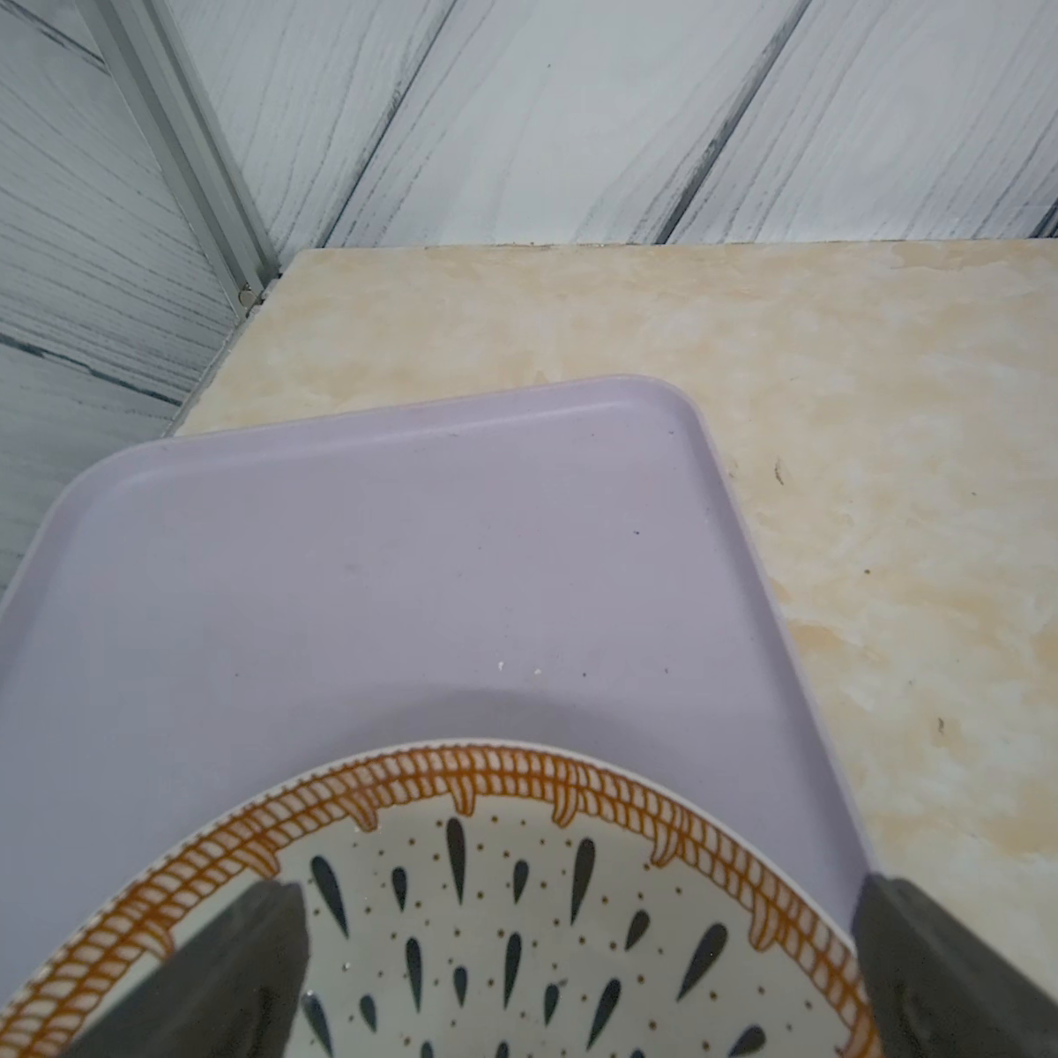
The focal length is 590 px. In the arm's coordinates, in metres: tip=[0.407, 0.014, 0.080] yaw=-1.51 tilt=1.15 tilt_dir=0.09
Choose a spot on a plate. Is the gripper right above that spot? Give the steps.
Plate: at (519, 870)
Going straight down, the gripper lands at: (569, 943)
Offset right in the image: about -0.012 m
Offset up in the image: about 0.015 m
Image right, in the arm's axes = (cos(yaw), sin(yaw)) = (cos(-1.51), sin(-1.51)) = (0.061, -0.998)
Image up, in the arm's axes = (-sin(yaw), cos(yaw)) = (0.998, 0.061)
Move = offset right * image right + offset up * image up = -0.012 * (0.061, -0.998) + 0.015 * (0.998, 0.061) = (0.014, 0.013) m
New position = tip + move = (0.407, 0.014) + (0.014, 0.013) = (0.421, 0.027) m
Distance to move = sqrt(0.014^2 + 0.013^2) = 0.019 m
Lined up (within 0.02 m)? 0.019 < 0.02, so yes
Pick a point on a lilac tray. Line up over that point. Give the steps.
Lilac tray: at (381, 549)
Going straight down, the gripper lands at: (569, 943)
Offset right in the image: about -0.071 m
Offset up in the image: about 0.121 m
Image right, in the arm's axes = (cos(yaw), sin(yaw)) = (cos(-1.51), sin(-1.51)) = (0.061, -0.998)
Image up, in the arm's axes = (-sin(yaw), cos(yaw)) = (0.998, 0.061)
Move = offset right * image right + offset up * image up = -0.071 * (0.061, -0.998) + 0.121 * (0.998, 0.061) = (0.116, 0.078) m
New position = tip + move = (0.407, 0.014) + (0.116, 0.078) = (0.523, 0.092) m
Distance to move = sqrt(0.116^2 + 0.078^2) = 0.140 m
Already lined up (within 0.02 m)? 0.140 >= 0.02, so no
